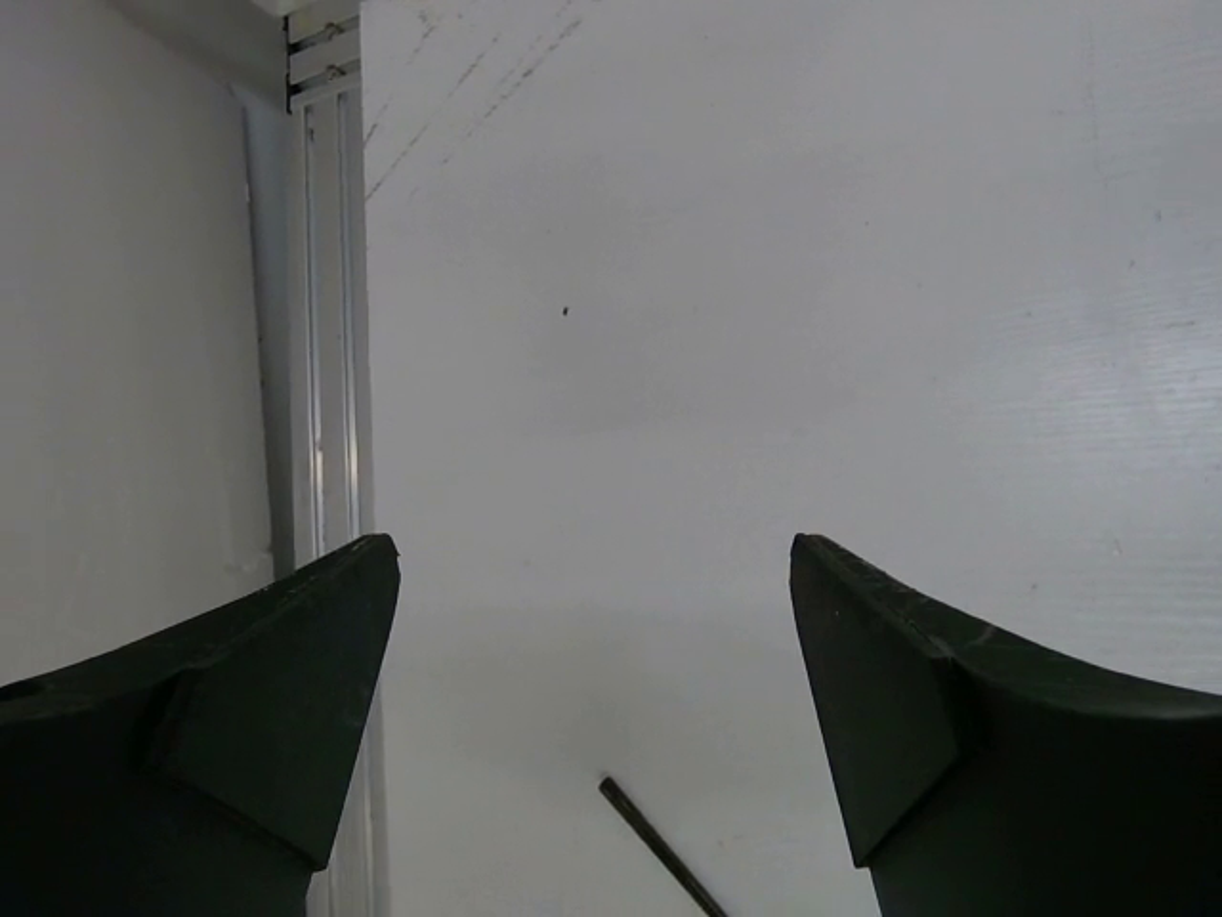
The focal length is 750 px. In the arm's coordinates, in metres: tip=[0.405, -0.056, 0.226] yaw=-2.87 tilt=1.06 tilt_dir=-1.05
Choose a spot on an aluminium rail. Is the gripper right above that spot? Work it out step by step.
Aluminium rail: pixel (325, 383)
Where the gripper would land: (787, 553)
Error right in the image: about -0.294 m
Error up in the image: about 0.112 m
Image right, in the arm's axes = (cos(yaw), sin(yaw)) = (cos(-2.87), sin(-2.87)) = (-0.963, -0.268)
Image up, in the arm's axes = (-sin(yaw), cos(yaw)) = (0.268, -0.963)
Move = error right * image right + error up * image up = -0.294 * (-0.963, -0.268) + 0.112 * (0.268, -0.963) = (0.313, -0.029) m
Target = tip + move = (0.405, -0.056) + (0.313, -0.029) = (0.718, -0.085) m
Distance to move = sqrt(0.313^2 + (-0.029)^2) = 0.314 m
Lined up (within 0.02 m)? 0.314 >= 0.02, so no
